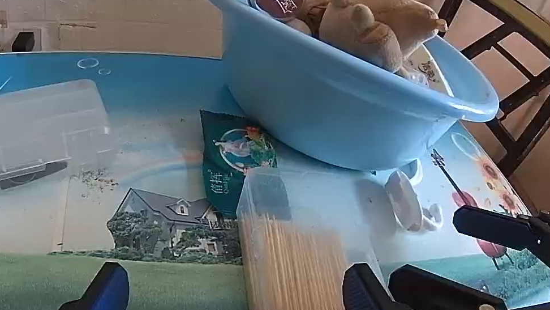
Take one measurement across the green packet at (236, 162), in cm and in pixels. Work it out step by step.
Actual span: about 4.7 cm
Edges: (202, 164), (276, 161)
Span in the image = sqrt((276 - 202)^2 + (164 - 161)^2) = 74 px
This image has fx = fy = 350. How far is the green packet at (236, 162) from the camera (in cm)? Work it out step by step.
Distance = focal length * actual span / span in the image = 350 * 4.7 / 74 = 22.2 cm
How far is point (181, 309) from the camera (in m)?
0.149
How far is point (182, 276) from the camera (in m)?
0.161
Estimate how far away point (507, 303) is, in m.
0.189
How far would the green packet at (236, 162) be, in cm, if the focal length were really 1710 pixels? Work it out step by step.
Distance = focal length * actual span / span in the image = 1710 * 4.7 / 74 = 108.6 cm
